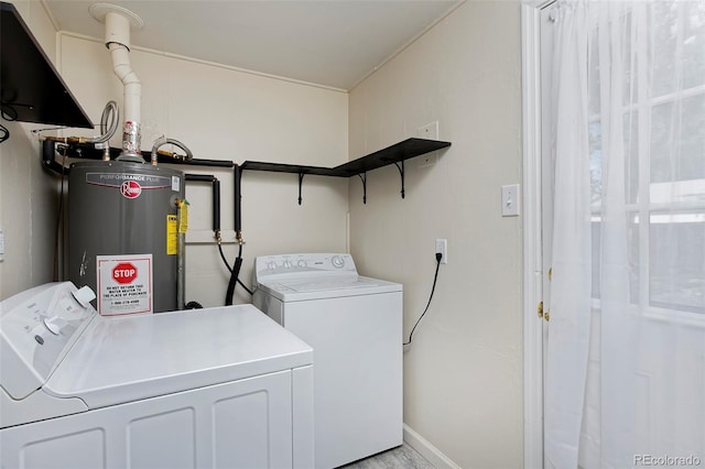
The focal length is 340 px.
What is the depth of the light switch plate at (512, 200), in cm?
142.7
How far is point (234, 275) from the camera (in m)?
2.203
